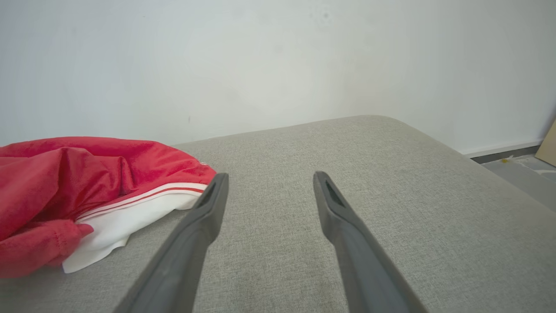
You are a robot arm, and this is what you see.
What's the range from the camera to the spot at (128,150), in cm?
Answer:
roughly 27.9 cm
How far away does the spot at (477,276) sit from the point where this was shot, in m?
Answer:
roughly 0.160 m
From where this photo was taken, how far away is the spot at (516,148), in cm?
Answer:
roughly 78.0 cm
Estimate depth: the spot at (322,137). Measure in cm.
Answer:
roughly 38.0 cm
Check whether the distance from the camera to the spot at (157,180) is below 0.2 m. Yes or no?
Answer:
no
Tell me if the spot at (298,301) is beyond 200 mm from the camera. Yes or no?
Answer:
no
